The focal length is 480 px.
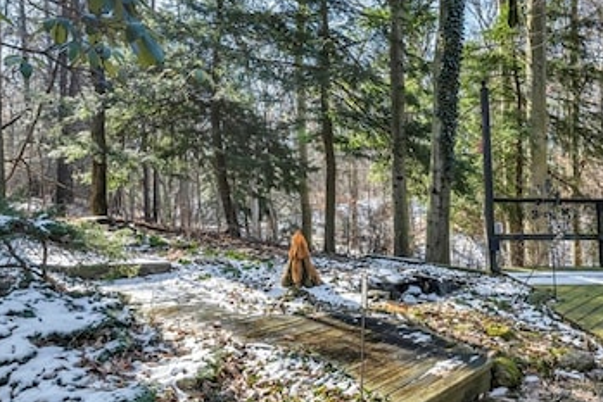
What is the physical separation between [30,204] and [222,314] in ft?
6.44

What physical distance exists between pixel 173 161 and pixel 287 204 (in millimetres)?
8789

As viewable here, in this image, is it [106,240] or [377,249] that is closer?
[106,240]

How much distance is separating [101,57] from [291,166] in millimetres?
7019

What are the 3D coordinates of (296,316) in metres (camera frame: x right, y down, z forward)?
(-0.01, 0.89, 3.74)

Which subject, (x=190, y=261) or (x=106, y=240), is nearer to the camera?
(x=106, y=240)

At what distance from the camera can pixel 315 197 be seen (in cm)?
2489

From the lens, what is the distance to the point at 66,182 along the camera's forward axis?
13883 mm

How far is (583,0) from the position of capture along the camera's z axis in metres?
8.71

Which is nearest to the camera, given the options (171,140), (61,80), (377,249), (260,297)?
(260,297)

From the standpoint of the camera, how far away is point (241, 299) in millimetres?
4349

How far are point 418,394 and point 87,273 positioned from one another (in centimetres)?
362

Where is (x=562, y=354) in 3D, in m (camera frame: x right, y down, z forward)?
(1.67, 0.98, 2.87)

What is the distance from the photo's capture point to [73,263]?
4560 millimetres

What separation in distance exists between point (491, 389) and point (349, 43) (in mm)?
6970

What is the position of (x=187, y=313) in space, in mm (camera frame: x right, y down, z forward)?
(-851, 868, 3919)

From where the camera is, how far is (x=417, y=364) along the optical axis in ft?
8.65

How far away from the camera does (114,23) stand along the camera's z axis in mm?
1475

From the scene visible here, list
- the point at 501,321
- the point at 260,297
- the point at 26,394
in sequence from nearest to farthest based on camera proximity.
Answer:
the point at 26,394
the point at 501,321
the point at 260,297

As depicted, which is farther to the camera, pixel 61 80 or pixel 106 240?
pixel 61 80

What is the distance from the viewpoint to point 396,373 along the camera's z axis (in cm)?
256

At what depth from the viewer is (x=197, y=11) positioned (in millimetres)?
8213

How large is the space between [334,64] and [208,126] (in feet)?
8.03
